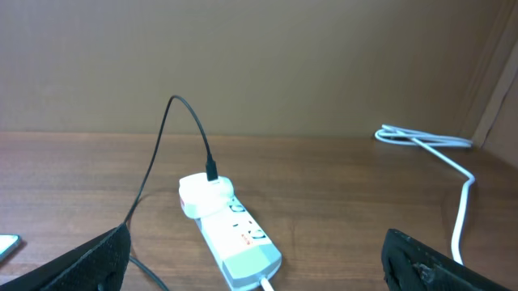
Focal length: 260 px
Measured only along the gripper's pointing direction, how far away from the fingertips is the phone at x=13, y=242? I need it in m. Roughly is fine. 0.16
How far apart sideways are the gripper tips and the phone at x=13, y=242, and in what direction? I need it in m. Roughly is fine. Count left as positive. 0.29
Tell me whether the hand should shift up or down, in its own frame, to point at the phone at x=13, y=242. down
